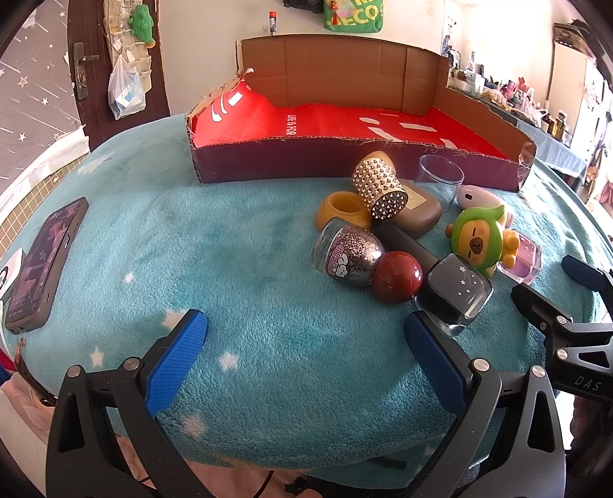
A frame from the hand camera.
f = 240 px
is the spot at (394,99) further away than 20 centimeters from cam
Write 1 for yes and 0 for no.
1
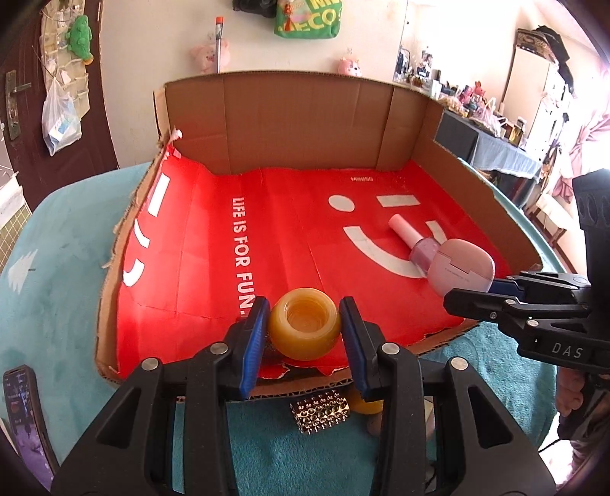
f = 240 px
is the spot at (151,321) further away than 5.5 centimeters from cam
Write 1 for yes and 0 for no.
1
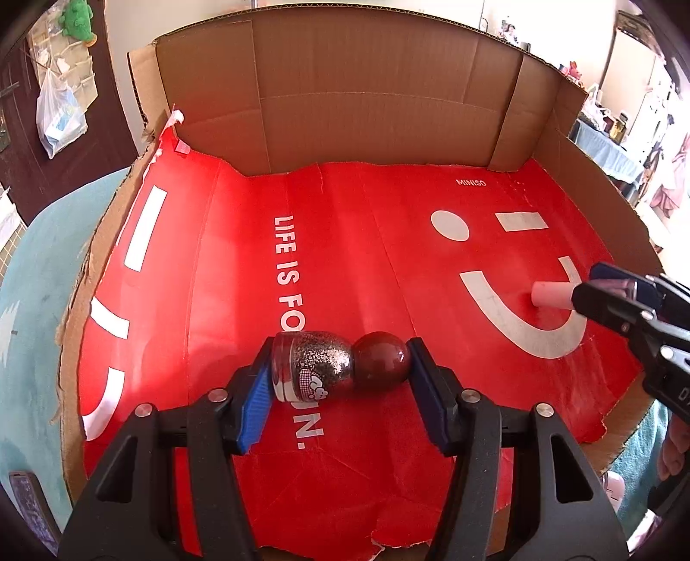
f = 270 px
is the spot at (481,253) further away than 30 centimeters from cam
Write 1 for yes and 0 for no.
0
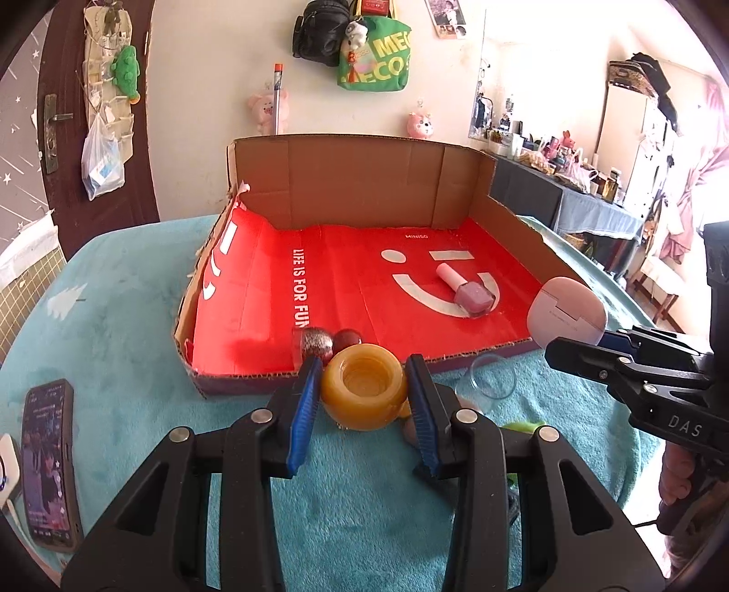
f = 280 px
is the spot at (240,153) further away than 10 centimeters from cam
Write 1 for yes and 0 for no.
1
